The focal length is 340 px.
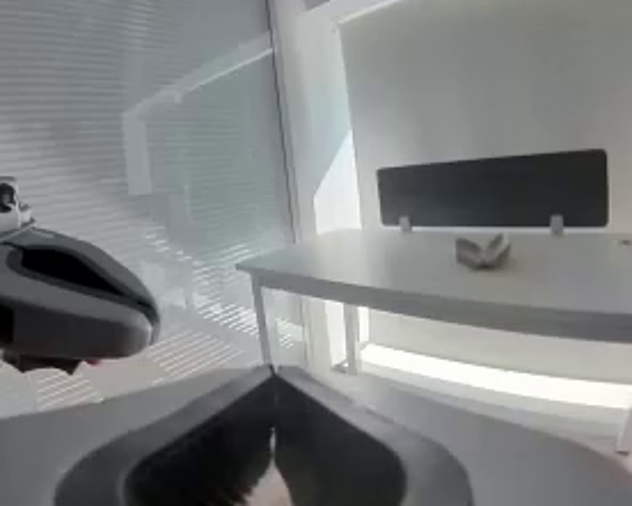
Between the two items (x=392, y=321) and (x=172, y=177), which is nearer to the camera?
(x=172, y=177)

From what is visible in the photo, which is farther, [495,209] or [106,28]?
[495,209]

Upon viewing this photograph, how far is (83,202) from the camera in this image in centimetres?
77.5

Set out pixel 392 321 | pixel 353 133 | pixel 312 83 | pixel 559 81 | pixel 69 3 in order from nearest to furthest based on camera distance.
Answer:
pixel 69 3, pixel 559 81, pixel 312 83, pixel 353 133, pixel 392 321

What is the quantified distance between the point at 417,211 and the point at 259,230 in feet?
1.94

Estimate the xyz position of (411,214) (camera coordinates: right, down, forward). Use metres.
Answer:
(0.363, -0.142, 1.297)

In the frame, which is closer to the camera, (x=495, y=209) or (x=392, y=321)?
(x=495, y=209)

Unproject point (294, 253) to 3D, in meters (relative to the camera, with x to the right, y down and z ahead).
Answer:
(-0.076, 0.001, 1.215)

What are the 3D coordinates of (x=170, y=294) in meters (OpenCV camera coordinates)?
(-0.436, 0.134, 0.996)

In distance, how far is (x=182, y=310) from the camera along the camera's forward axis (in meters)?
1.03

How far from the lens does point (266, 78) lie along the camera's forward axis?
120.1 cm

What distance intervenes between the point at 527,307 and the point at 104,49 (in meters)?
1.19

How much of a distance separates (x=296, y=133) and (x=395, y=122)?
44.0cm

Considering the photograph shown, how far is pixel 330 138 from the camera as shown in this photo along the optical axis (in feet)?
4.96

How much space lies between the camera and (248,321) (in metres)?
1.24

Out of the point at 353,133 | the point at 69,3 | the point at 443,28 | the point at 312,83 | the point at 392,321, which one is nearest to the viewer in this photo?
the point at 69,3

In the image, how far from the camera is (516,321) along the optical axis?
2.010ft

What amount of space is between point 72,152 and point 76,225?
7.61 inches

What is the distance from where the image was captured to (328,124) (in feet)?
4.89

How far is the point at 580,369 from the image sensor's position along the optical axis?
120.6cm

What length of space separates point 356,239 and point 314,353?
0.59 meters

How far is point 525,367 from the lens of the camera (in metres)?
1.35

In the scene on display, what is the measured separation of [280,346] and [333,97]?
1127 millimetres
